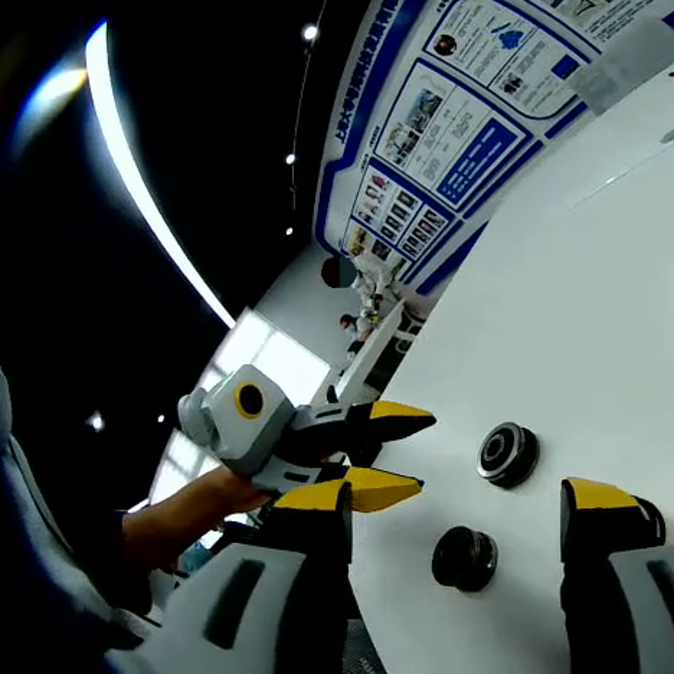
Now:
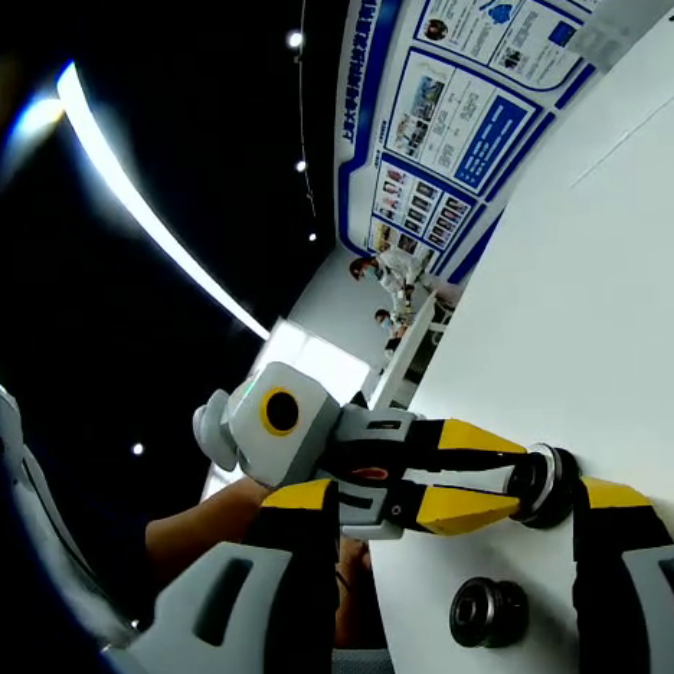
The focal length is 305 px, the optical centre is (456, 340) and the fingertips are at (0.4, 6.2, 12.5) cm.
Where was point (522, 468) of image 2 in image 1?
[493, 441]
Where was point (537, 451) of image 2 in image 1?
[507, 427]
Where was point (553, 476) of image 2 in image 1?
[518, 447]
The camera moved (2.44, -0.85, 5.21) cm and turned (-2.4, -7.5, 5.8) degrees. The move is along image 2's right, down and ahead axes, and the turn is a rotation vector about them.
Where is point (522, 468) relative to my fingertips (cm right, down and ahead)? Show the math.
In image 1: (493, 441)
Lens distortion: too large to triangulate
Depth by eye ≈ 14.2 cm
Right of the camera ≈ 3.3 cm
Down from the camera ≈ 6.5 cm
Offset = (right, down, depth) - fingertips = (3.3, 6.5, 14.2) - (0.4, 6.2, 12.5) = (2.9, 0.3, 1.7) cm
Between the fingers? no
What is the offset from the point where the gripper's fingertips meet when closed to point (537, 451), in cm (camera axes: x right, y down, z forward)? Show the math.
In image 1: (507, 427)
Lens distortion: too large to triangulate
Depth by eye ≈ 14.0 cm
Right of the camera ≈ 4.0 cm
Down from the camera ≈ 5.5 cm
Offset = (right, down, depth) - fingertips = (4.0, 5.5, 14.0) - (0.4, 6.2, 12.5) = (3.6, -0.7, 1.5) cm
Between the fingers? maybe
